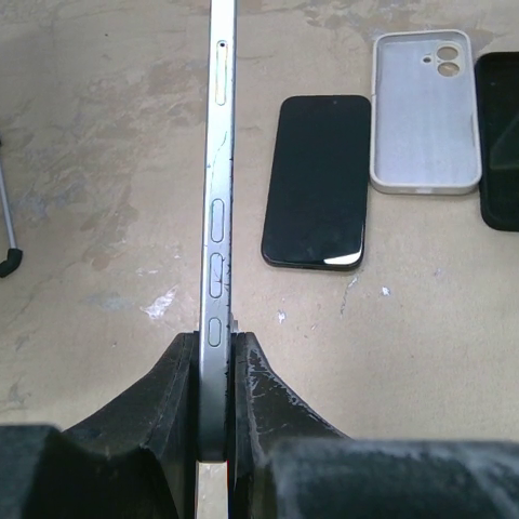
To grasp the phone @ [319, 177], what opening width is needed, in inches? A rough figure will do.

3 in

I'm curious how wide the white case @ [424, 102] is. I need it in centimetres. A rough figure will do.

8 cm

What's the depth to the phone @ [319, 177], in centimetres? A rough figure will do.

34 cm

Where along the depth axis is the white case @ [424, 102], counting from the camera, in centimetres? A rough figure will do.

36 cm

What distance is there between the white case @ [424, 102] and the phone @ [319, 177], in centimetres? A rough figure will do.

11 cm

